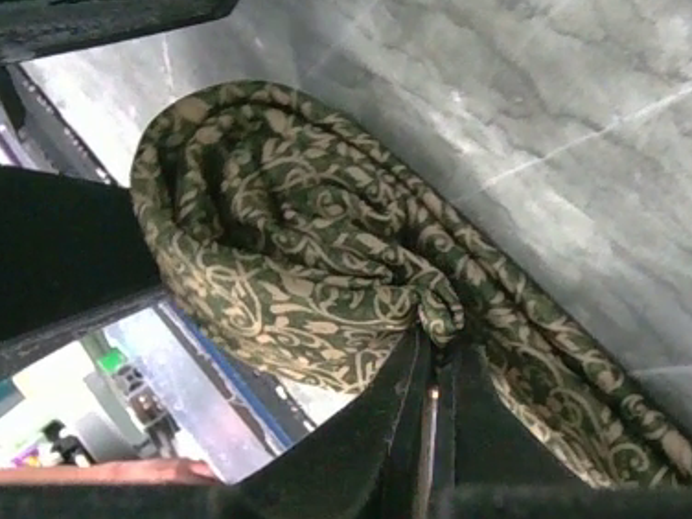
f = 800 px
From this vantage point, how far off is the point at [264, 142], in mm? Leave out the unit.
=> 158
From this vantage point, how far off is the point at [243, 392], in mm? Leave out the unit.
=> 423
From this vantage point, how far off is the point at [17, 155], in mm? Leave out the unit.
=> 515
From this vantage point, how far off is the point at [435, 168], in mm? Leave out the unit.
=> 144
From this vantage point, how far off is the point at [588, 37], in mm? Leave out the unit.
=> 95
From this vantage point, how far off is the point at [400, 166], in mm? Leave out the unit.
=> 149
